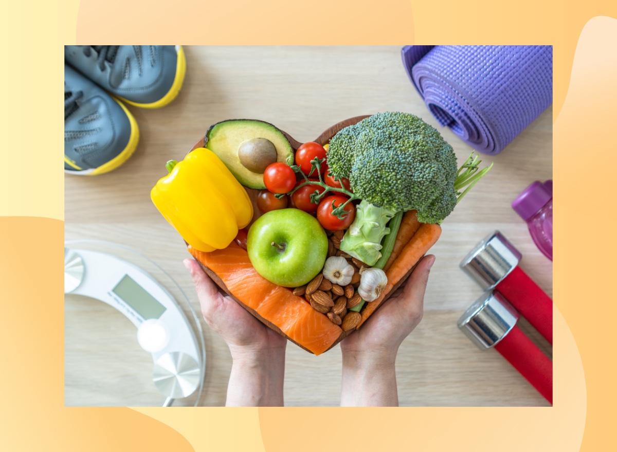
Q: Please give distance of the gray sneaker at column 132, row 70 from the heart-shaped wooden bowl at column 255, row 209.
A: 0.261 metres
Q: Depth-wise, how much farther is the gray sneaker at column 132, row 70 than the broccoli floret at column 397, row 176?
A: 0.193 metres
Q: What is the distance between the camera and the rolled yoga mat at column 482, row 89?
A: 0.696 metres
